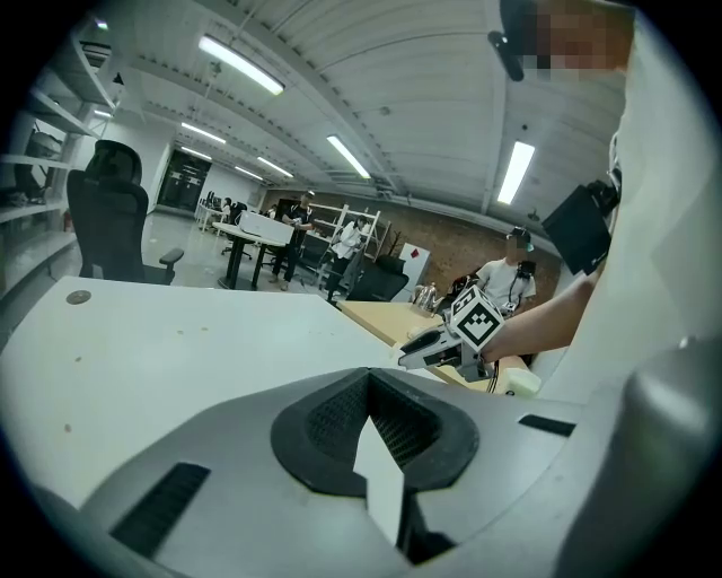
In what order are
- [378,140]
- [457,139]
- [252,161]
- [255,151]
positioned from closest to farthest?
[457,139] < [378,140] < [255,151] < [252,161]

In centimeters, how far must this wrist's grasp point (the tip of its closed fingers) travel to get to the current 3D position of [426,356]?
20.6

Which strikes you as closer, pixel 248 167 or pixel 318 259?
pixel 318 259

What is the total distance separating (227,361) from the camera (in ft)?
0.692

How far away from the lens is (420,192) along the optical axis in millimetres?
3591

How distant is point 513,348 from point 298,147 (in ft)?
15.603

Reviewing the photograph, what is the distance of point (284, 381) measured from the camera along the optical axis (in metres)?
0.234

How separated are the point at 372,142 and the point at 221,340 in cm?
334.3

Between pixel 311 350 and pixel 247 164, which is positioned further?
pixel 247 164

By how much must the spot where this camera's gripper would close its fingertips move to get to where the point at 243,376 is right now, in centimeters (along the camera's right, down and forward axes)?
(-18.8, 7.9, 9.3)

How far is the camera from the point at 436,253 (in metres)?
3.535

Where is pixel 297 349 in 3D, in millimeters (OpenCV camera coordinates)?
(-138, 128, 321)

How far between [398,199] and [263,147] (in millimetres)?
3945

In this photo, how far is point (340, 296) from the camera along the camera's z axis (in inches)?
138.96

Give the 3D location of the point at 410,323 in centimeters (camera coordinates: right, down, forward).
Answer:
(22.6, 18.5, 83.2)

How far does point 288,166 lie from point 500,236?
579.8cm

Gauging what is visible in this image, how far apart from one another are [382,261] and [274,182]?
5485mm

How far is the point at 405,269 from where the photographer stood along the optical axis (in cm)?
318.4

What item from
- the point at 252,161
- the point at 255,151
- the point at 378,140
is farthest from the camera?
the point at 252,161

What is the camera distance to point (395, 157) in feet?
8.733

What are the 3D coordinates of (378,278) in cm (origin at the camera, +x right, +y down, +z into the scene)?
(13.8, -8.7, 174.3)

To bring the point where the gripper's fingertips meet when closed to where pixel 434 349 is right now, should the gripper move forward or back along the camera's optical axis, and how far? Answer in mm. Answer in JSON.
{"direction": "forward", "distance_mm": 161}

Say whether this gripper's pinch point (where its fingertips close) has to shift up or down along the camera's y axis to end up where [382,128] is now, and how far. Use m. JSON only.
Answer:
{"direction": "up", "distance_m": 2.439}

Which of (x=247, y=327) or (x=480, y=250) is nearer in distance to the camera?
(x=247, y=327)

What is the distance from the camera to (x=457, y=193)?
2.956 m

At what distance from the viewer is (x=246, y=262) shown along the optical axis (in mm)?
3151

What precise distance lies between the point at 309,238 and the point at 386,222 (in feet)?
6.656
